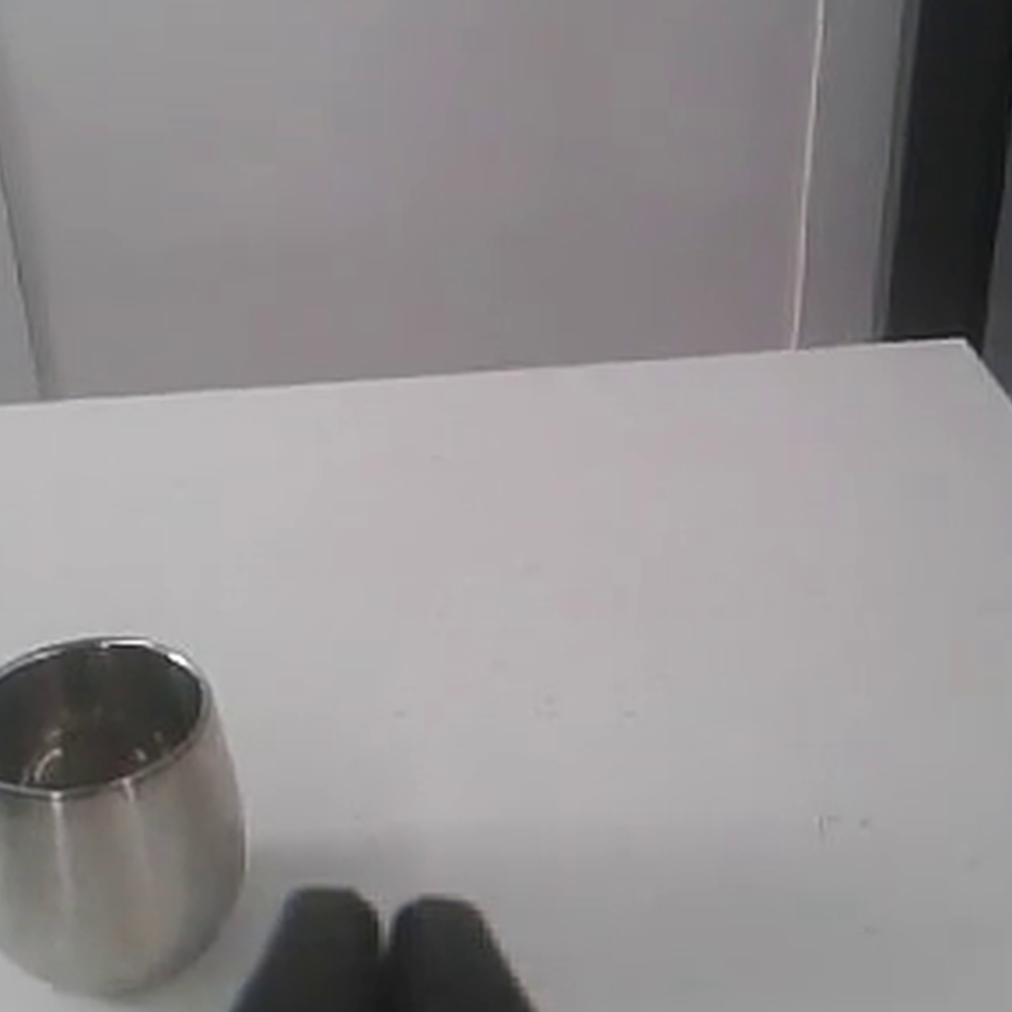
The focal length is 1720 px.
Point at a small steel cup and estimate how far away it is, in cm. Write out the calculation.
Pixel: (96, 796)
Endpoints: (70, 642), (128, 987)
Apparent size = √((128 − 70)² + (987 − 642)²) = 350 px
True size ≈ 9.4 cm
Distance = focal length × true size ÷ apparent size = 1720 × 9.4 ÷ 350 = 46.2 cm
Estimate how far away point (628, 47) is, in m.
1.113
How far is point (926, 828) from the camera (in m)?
0.498
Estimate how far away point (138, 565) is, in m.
0.659
